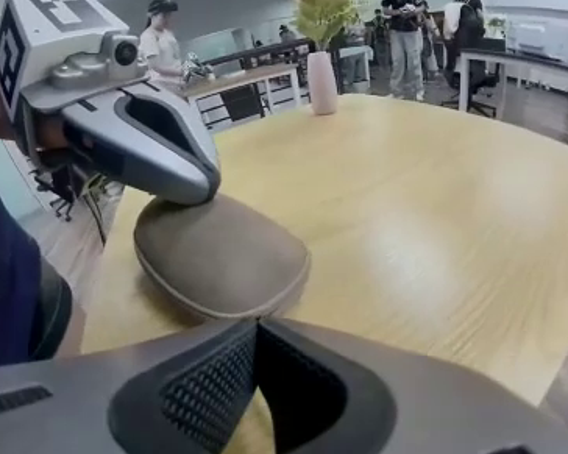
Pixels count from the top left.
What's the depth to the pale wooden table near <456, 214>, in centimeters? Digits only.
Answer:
18.8
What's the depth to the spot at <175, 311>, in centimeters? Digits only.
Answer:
16.3
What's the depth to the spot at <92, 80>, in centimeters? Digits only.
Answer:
11.2
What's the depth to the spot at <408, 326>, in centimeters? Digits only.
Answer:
12.9
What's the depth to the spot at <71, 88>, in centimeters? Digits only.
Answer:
10.1
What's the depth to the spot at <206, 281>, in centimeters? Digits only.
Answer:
12.6
